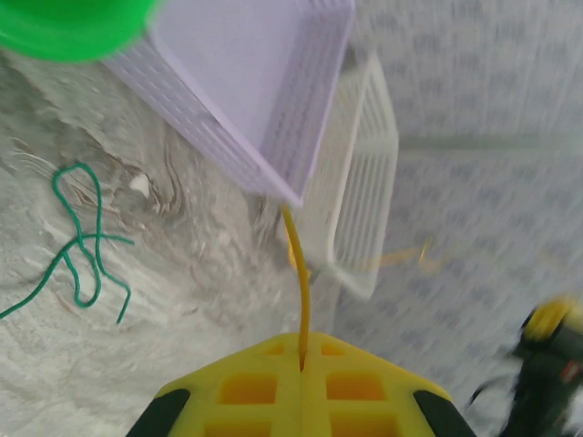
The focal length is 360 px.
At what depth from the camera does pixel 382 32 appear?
631 millimetres

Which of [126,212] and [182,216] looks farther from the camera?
[182,216]

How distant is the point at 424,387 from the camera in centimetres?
6.4

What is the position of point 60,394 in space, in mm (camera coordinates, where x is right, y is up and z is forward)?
(-175, -130, 262)

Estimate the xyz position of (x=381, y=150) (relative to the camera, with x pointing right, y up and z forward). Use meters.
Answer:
(0.178, 0.143, 0.745)

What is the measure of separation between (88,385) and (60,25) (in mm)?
259

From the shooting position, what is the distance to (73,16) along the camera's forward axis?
163mm

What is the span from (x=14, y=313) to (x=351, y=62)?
0.56 m

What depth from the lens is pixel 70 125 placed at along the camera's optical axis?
9.98 inches

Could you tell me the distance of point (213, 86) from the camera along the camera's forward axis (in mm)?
381

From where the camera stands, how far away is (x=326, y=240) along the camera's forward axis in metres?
0.44

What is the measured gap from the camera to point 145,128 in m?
0.31

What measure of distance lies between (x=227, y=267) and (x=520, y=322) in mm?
618

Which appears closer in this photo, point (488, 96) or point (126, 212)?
point (126, 212)

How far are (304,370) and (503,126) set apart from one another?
2.944 ft

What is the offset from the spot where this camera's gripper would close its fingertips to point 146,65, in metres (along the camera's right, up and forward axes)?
(-0.106, 0.142, 0.154)

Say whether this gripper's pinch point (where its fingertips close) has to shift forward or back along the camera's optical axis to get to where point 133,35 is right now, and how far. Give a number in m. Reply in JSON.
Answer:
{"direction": "forward", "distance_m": 0.092}

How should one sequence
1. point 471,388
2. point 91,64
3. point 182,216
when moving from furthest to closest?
point 471,388 → point 182,216 → point 91,64

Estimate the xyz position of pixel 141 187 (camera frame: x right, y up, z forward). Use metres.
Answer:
(-0.136, 0.028, 0.313)

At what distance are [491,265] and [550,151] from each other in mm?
295

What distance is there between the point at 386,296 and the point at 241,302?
18.36 inches

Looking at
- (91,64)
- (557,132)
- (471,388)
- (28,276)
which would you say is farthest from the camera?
(557,132)

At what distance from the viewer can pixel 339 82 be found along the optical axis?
0.56 m

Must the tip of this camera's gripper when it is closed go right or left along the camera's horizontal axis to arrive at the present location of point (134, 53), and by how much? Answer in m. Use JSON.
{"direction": "left", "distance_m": 0.110}

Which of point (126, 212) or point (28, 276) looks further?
point (126, 212)

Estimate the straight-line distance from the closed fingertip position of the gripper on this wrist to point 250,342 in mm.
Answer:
426

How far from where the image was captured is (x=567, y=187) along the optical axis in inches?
29.95
